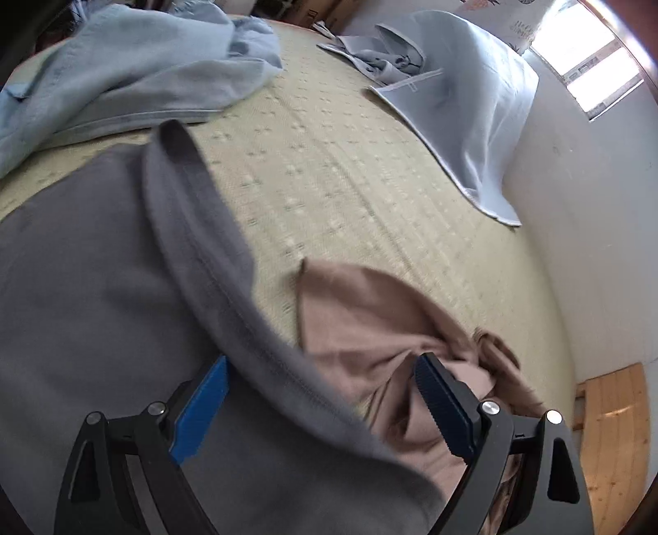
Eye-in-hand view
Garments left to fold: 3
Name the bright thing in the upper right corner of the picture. It is a window with daylight coming through it.
Which has the larger distance to the camera, the spot at (x=261, y=323) or the pale blue cloth at (x=465, y=124)? I'd go with the pale blue cloth at (x=465, y=124).
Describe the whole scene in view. Several pieces of fabric or clothing, in dark grey, brownish pink and pale blue, are spread over a cream-coloured padded surface. Two dark gripper fingers with blue pads reach in from the bottom edge. A pale wall, a bright window and a piece of wooden furniture are visible on the right.
whats closer to the camera the bunched tan garment at (x=370, y=325) or the spot at (x=166, y=258) The spot at (x=166, y=258) is closest.
Any idea how far the spot at (x=166, y=258) is from the bunched tan garment at (x=370, y=325)? ~13 cm
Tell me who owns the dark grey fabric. I can't tell who owns the dark grey fabric from a photo.
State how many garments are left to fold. 3 garments
